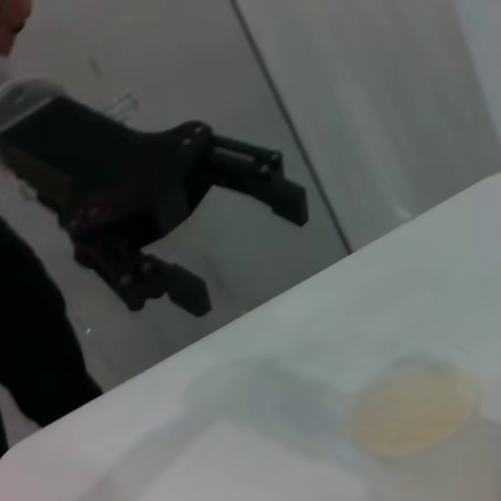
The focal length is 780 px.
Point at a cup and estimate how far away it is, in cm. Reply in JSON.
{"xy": [416, 425], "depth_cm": 40.4}
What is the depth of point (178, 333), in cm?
150.4
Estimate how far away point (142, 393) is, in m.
0.713
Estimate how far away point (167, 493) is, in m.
0.561
